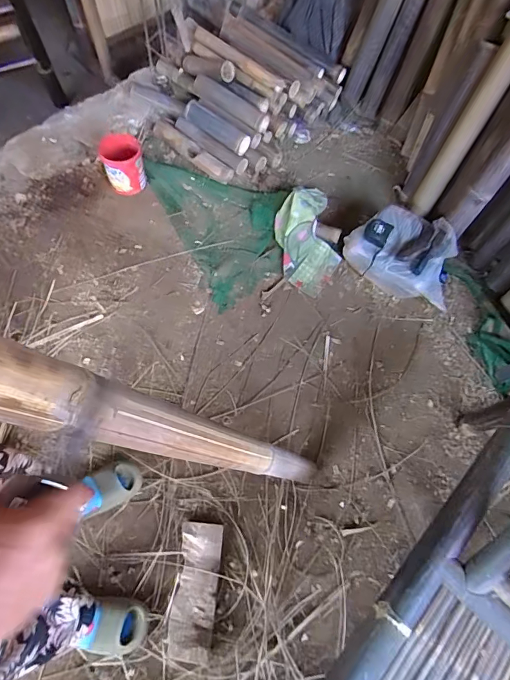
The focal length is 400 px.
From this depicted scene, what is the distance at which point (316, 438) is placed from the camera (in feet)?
3.88

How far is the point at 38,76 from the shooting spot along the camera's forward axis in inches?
83.25

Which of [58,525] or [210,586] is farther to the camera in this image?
[210,586]

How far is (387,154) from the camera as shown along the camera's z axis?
5.578ft

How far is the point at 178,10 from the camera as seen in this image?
1.47 metres

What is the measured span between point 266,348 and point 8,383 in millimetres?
1024

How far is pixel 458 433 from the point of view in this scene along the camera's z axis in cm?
119.8

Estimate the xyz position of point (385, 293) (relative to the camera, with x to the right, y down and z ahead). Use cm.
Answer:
(44.6, -16.0, 137.6)

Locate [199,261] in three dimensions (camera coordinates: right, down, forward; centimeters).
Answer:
(-19.2, -27.2, 138.7)

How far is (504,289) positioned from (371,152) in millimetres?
802

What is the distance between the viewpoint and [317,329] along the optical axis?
1.32 metres

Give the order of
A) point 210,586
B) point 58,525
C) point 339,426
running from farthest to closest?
point 339,426
point 210,586
point 58,525

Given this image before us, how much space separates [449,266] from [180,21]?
1361mm

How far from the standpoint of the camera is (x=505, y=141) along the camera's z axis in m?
1.27

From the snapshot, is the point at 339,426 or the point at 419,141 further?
the point at 419,141

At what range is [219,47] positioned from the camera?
1.55m

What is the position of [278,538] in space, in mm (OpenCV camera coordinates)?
(62, 521, 1059)

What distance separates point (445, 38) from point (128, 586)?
6.721ft

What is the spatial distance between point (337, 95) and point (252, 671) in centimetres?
201.4

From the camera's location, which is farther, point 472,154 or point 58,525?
point 472,154

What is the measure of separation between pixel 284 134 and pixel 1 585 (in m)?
1.75

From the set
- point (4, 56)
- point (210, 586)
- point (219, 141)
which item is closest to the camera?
point (210, 586)

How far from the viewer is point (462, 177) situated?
55.08 inches
